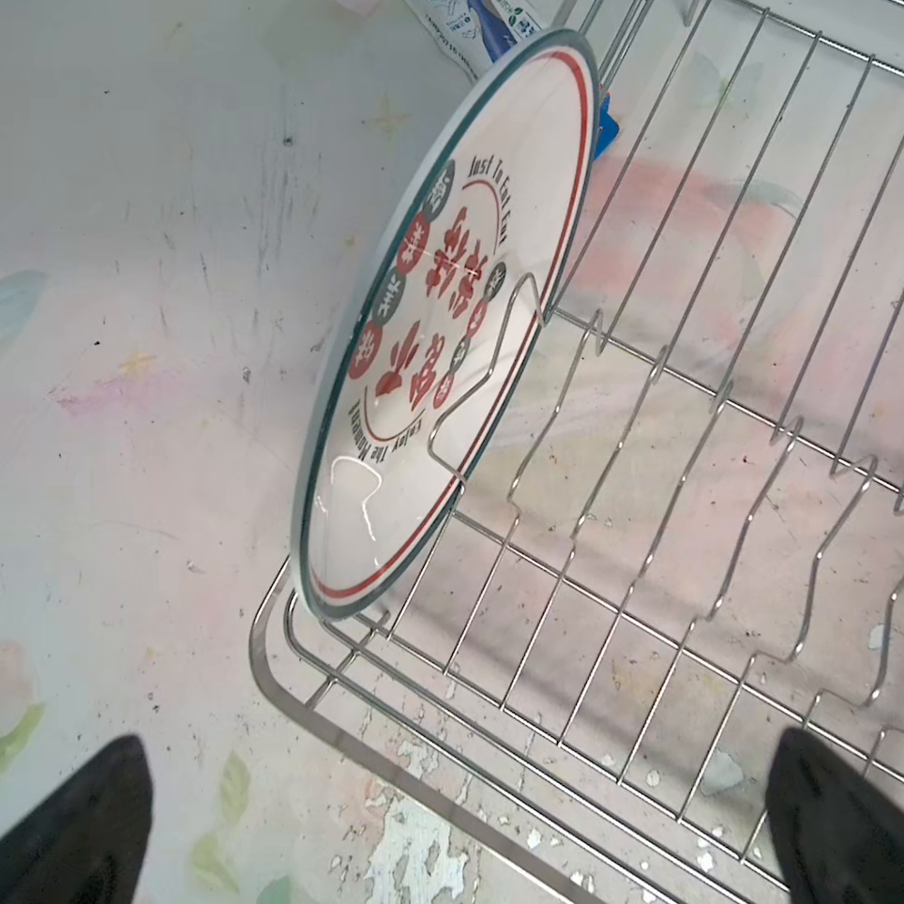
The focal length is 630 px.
**Would the dish rack seen at (807, 493) be left of centre in a horizontally flipped copy of this image?**
yes

**Suppose the photo fades out column by column, beginning on the right. Is the dish rack seen at (807, 493) gone before the middle of the picture?**
yes

